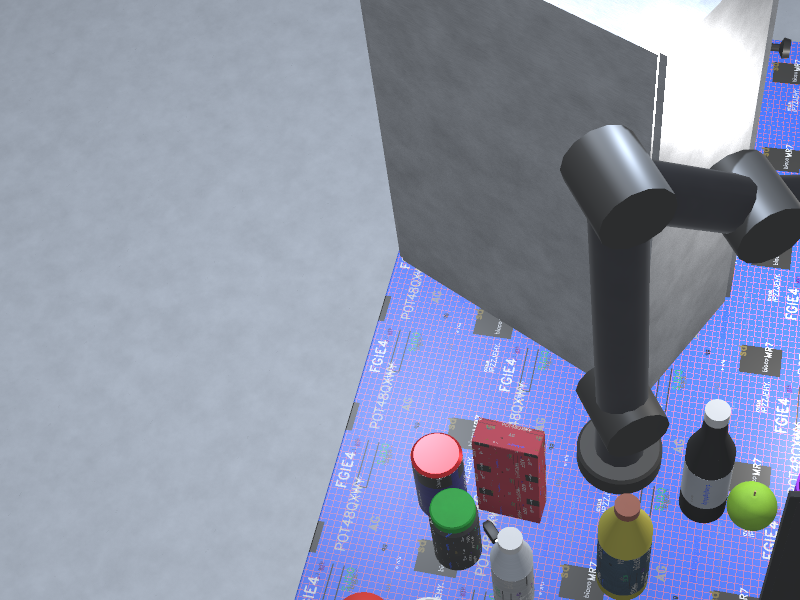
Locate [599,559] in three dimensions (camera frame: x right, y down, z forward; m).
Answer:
(0.243, 0.317, 1.672)

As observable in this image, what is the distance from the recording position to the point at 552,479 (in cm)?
182.8

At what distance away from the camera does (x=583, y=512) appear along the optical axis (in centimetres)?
179.5

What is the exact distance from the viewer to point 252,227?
3.106 meters

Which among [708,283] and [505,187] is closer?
[505,187]

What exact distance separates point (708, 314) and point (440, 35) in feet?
2.012

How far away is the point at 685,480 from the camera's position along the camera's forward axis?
171.8cm

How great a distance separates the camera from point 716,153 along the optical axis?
1620 mm

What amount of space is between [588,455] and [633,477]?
6.6 centimetres

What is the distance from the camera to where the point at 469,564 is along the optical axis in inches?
68.95

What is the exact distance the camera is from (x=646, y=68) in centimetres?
138.8

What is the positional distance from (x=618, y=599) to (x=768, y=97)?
35.54 inches

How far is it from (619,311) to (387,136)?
48.8 cm

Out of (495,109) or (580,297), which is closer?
(495,109)

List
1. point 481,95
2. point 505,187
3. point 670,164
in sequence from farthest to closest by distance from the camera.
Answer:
point 505,187 > point 481,95 > point 670,164

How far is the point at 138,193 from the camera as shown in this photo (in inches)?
126.02

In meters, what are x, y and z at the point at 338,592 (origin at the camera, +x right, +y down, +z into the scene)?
(-0.079, 0.376, 1.762)
